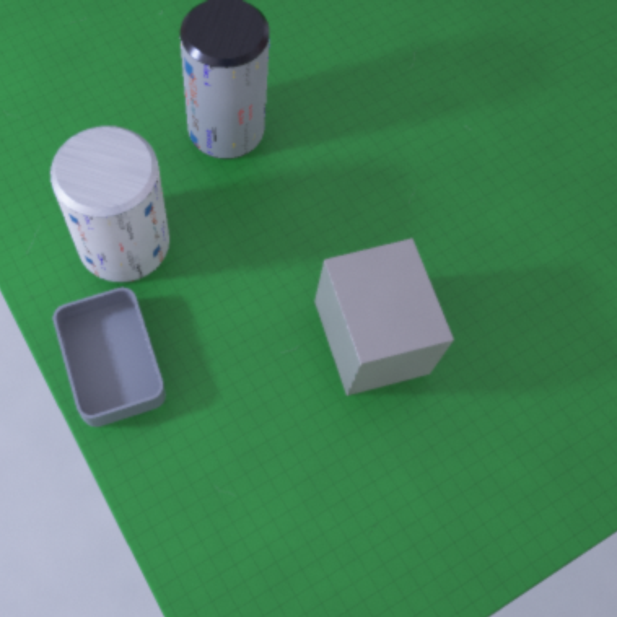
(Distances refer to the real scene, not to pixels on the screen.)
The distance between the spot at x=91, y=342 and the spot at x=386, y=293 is 226 mm.
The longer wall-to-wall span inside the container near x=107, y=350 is 88 mm.
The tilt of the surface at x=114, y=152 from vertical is 90°.
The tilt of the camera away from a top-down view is 24°.
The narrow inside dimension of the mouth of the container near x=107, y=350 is 59 mm.
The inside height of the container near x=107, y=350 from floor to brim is 21 mm.
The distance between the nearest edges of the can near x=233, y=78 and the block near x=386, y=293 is 145 mm.
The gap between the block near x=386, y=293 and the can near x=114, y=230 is 125 mm.
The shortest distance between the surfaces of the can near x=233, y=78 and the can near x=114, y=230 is 69 mm.
